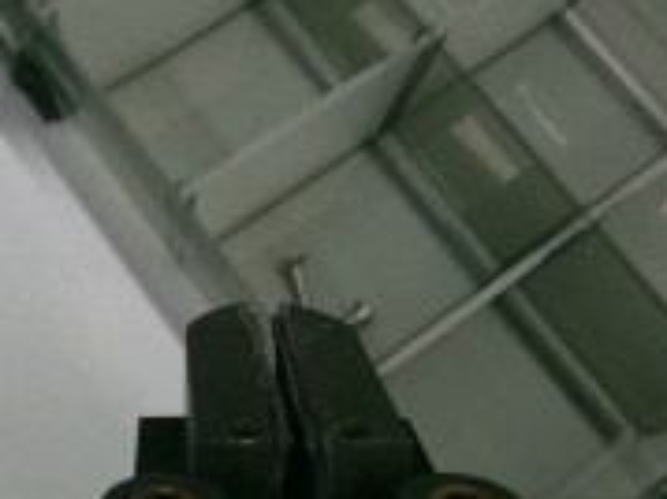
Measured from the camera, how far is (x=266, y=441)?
0.251ft

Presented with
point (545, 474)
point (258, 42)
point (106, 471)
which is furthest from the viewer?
point (258, 42)

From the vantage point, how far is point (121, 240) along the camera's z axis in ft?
0.620

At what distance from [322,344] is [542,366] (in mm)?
117

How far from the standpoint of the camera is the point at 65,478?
0.550 ft

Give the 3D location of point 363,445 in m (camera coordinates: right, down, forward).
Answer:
(0.003, 0.018, 0.076)

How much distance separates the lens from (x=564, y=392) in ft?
0.648

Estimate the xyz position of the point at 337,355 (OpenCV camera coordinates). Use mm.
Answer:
(0, 12, 91)

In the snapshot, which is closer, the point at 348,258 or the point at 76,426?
the point at 76,426

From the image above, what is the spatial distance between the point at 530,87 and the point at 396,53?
2.55 inches

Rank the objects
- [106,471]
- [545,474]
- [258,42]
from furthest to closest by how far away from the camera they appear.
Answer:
1. [258,42]
2. [545,474]
3. [106,471]

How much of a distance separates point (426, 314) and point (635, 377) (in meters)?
0.046

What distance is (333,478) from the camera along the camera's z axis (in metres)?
0.076

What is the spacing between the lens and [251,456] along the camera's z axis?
0.076 m

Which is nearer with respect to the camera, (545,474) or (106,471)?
(106,471)

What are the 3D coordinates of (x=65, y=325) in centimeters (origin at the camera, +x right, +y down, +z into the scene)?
(-6.2, 1.7, 17.9)

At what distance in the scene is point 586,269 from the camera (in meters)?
0.176

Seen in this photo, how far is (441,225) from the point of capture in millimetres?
205

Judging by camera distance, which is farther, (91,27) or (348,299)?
(348,299)

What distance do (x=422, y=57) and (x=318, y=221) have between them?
0.045m

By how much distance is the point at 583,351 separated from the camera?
19.5cm

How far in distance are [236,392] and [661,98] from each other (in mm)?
181
